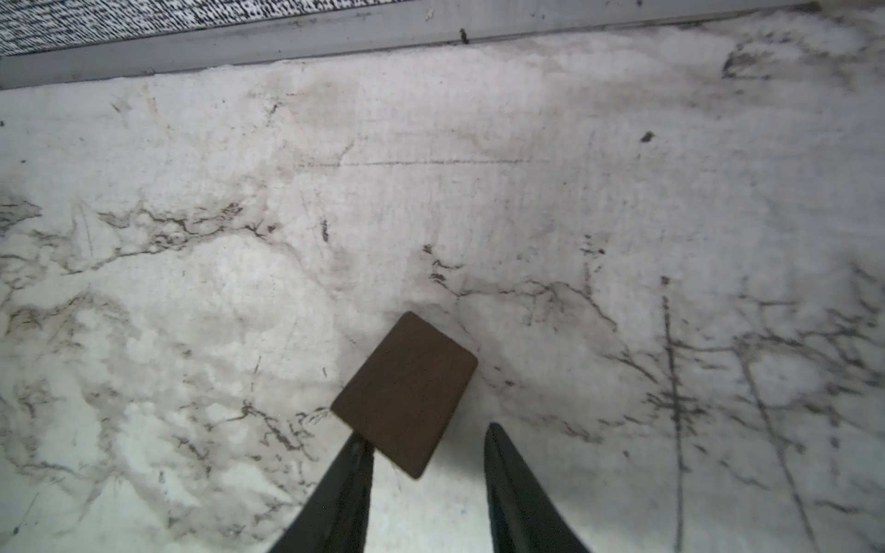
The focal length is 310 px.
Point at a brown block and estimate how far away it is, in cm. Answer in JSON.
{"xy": [385, 409], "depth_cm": 8.5}
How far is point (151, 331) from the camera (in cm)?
13.4
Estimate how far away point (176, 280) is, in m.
0.134
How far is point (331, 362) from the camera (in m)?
0.113
